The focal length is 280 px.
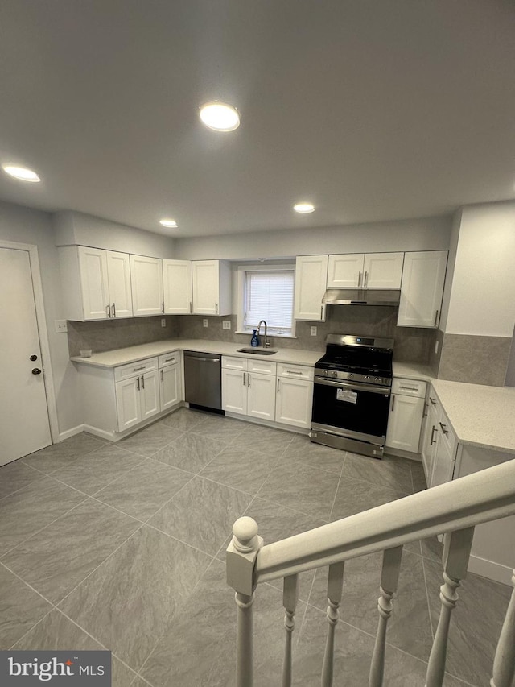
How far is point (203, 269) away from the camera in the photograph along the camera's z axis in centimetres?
408

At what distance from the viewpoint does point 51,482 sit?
251 centimetres

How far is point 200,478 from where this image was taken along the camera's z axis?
2.60 meters

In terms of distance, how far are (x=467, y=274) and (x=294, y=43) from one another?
2.28m

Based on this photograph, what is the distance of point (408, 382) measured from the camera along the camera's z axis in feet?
9.18

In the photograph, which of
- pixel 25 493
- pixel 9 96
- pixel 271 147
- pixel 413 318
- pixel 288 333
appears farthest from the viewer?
pixel 288 333

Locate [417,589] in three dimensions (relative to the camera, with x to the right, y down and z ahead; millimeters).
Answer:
(931, 1434, 1650)

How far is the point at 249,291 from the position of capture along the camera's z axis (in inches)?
169

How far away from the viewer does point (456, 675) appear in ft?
4.23

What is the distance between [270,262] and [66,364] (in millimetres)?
2865

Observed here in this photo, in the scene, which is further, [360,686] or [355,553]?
[360,686]

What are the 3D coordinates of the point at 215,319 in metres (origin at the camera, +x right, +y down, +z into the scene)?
(-0.67, -0.39, 4.52)

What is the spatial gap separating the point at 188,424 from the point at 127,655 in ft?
7.91

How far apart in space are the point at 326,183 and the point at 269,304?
224 centimetres

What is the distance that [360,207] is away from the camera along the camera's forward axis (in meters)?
2.56

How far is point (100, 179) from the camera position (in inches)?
80.1

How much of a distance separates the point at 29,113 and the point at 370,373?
119 inches

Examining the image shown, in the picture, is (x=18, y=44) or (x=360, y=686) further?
(x=360, y=686)

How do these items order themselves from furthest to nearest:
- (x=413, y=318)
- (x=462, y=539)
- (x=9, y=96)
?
(x=413, y=318)
(x=9, y=96)
(x=462, y=539)

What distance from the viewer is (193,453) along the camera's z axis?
3.00m

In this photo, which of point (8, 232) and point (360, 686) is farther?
point (8, 232)

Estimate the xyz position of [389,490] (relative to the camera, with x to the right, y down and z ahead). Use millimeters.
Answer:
(1154, 1291, 2484)

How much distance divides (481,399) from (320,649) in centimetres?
195
